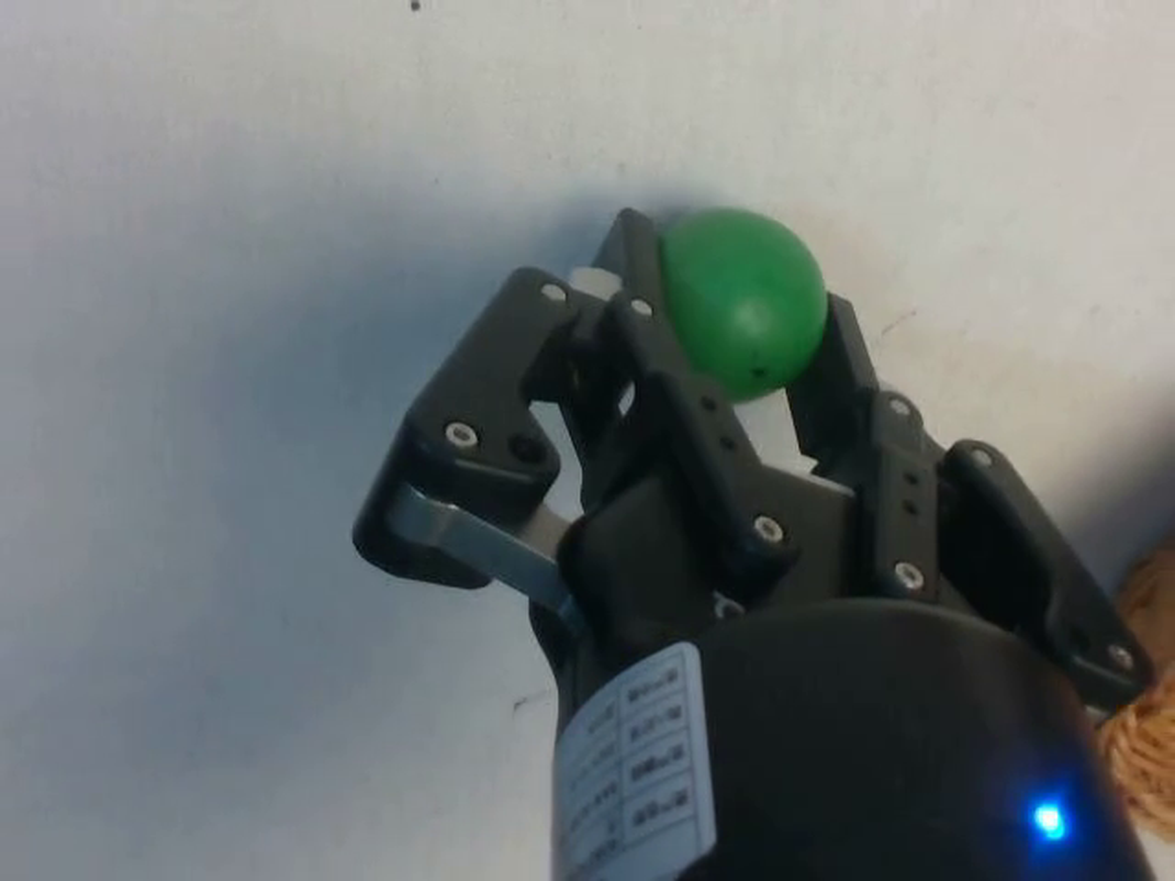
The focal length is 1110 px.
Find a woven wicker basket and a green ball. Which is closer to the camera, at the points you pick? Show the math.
Woven wicker basket: at (1135, 742), depth: about 29.9 cm
Green ball: at (744, 283), depth: about 22.7 cm
Depths: 22.7 < 29.9
Closer: green ball
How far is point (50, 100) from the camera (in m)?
0.247
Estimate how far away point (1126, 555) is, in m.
0.340
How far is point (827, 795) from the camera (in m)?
0.102
